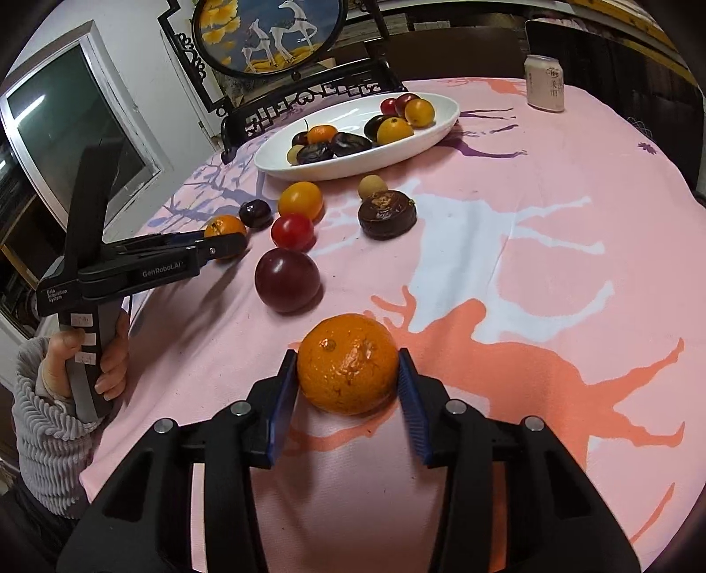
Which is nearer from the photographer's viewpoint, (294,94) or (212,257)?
(212,257)

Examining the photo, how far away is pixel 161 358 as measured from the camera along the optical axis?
183mm

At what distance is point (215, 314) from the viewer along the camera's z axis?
7.54 inches

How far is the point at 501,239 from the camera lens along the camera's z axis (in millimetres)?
151

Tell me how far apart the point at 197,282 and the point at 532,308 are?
0.865ft

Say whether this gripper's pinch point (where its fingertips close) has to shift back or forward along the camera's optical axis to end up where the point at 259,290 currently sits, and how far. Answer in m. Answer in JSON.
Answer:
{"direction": "forward", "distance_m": 0.025}

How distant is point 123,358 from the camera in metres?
0.157

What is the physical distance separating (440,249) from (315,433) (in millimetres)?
128

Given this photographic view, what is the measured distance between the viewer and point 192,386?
15.4 centimetres

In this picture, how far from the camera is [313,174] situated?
0.227 m

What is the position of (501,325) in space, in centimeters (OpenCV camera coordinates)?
(7.6, 1.9, 11.9)

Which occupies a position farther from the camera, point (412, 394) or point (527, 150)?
point (527, 150)

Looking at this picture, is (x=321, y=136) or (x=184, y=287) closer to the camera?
(x=184, y=287)

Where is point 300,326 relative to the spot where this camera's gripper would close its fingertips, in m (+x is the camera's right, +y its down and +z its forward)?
(-0.030, -0.014, 0.030)

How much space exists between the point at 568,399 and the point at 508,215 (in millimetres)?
128

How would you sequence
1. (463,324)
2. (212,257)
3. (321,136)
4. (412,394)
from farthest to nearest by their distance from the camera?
(321,136) > (212,257) > (463,324) > (412,394)

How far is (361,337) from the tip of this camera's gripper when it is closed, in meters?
0.031

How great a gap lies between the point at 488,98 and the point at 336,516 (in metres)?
0.537

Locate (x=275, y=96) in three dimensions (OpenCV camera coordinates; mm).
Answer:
(-152, -394, 443)

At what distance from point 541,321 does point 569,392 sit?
0.040 metres

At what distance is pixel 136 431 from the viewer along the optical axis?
0.140 metres

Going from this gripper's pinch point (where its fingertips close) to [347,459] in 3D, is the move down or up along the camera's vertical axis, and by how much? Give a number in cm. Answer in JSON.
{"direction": "down", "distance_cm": 3.9}

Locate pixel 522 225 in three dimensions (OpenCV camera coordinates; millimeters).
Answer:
(116, -42, 152)

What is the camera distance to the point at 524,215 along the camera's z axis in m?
0.156

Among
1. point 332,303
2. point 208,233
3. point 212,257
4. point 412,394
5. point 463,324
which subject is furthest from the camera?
point 208,233

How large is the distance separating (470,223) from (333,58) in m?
1.265

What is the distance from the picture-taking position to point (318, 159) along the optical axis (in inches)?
10.02
